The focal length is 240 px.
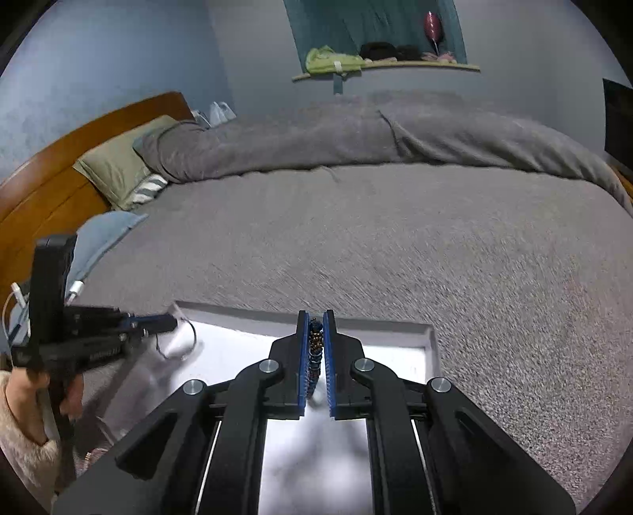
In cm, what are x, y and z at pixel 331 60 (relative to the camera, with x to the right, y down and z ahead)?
(15.1, -166.1, 152.4)

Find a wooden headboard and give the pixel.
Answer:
[47,166]

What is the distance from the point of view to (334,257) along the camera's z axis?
1.027 ft

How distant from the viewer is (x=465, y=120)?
0.44 meters

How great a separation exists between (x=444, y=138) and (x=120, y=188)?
1238 mm

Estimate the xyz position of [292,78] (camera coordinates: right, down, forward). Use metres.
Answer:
(-0.183, -1.602, 1.715)

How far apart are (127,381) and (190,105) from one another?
200.6cm

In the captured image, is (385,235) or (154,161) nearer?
(385,235)

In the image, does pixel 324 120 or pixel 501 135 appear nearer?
pixel 501 135

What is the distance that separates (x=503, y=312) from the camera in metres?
0.18

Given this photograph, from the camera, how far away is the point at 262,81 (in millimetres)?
1781

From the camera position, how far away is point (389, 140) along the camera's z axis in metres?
0.52

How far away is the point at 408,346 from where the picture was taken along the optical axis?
0.18 m

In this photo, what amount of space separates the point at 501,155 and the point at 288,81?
79.39 inches

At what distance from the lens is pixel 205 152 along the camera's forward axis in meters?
0.80

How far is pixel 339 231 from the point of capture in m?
0.36

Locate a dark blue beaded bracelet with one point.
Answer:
(315,357)

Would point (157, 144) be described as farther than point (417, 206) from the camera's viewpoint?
Yes

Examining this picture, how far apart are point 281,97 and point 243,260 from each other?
2124mm
